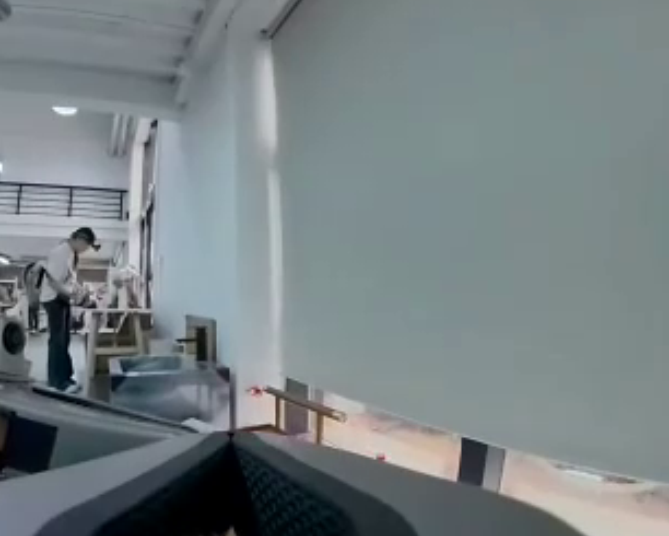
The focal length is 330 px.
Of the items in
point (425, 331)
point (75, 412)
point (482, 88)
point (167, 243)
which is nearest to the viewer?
point (75, 412)

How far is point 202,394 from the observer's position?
124.8 centimetres

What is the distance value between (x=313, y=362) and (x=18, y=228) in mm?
4063

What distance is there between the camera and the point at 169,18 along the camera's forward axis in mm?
1558

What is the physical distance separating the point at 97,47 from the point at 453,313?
8.295 ft

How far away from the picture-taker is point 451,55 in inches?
31.73

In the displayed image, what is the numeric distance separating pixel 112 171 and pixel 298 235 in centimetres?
347.8

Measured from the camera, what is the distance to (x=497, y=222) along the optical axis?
751mm

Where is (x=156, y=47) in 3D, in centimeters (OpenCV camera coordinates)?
(-110.7, -151.9, 175.3)

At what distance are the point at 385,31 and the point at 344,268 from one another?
31.06 inches

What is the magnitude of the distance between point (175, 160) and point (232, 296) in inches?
61.15

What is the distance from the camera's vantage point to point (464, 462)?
2.612 ft

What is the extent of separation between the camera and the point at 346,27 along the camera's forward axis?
1105 mm

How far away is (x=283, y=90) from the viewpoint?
1461mm

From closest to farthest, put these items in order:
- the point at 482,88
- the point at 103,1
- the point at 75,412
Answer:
the point at 75,412
the point at 482,88
the point at 103,1

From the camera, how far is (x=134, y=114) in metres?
2.050

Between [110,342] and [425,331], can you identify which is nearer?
[425,331]

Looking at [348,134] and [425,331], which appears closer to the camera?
[425,331]

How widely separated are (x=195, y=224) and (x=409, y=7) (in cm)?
156.9

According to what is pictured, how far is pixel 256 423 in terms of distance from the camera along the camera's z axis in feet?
4.521

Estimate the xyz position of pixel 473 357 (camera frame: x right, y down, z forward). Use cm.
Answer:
(33.2, 20.7, 78.5)

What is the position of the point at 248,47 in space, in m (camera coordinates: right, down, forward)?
(-0.401, -1.192, 1.541)

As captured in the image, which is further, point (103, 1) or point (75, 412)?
point (103, 1)
